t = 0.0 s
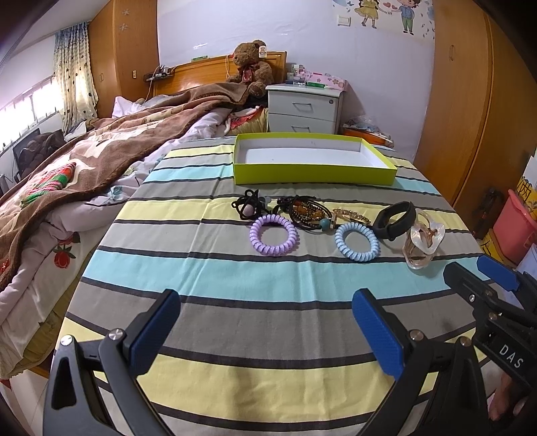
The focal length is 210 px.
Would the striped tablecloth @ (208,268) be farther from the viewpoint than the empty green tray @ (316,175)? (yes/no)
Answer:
no
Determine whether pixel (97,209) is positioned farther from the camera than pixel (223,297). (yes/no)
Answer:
yes
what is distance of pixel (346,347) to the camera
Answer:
137 millimeters
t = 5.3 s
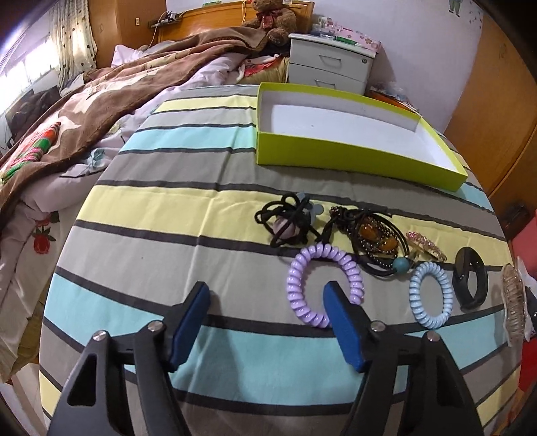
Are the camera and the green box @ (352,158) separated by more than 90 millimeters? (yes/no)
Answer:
yes
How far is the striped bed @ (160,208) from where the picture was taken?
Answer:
154 millimeters
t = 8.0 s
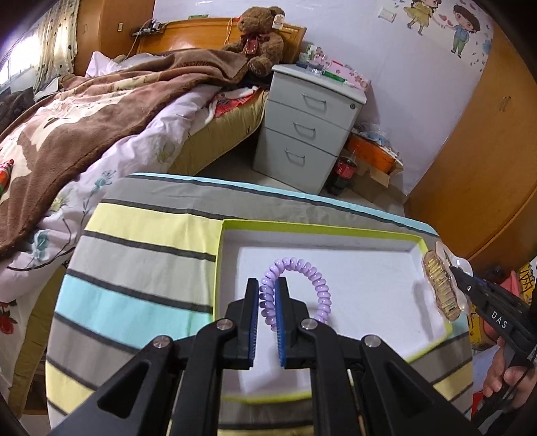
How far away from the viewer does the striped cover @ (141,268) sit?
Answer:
172 millimeters
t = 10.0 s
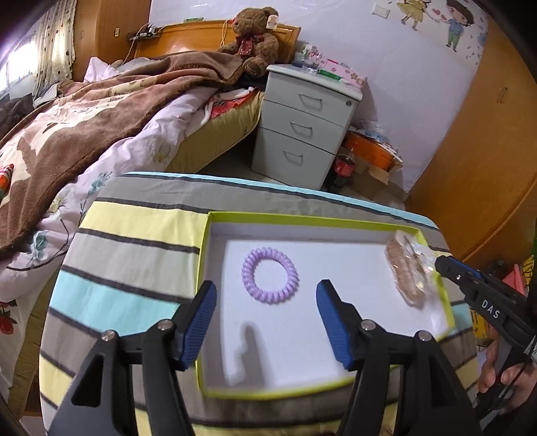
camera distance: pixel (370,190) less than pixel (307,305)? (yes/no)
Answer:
no
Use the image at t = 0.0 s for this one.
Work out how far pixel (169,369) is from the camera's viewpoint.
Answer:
122 millimeters
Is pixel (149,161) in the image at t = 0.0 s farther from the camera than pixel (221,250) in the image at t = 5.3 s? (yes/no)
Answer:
yes
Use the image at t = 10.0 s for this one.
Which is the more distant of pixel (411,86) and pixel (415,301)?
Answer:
pixel (411,86)
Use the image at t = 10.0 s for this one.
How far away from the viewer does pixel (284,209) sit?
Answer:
249 millimeters
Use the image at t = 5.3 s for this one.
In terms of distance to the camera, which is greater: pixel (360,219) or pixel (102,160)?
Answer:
pixel (102,160)
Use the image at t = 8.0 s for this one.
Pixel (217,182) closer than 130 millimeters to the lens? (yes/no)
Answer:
no
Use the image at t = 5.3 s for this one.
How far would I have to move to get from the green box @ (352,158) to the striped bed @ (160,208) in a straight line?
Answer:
173 millimeters
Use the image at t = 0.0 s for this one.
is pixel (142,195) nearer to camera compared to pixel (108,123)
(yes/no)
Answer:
yes
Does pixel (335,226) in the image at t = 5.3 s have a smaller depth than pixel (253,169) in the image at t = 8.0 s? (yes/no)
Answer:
yes
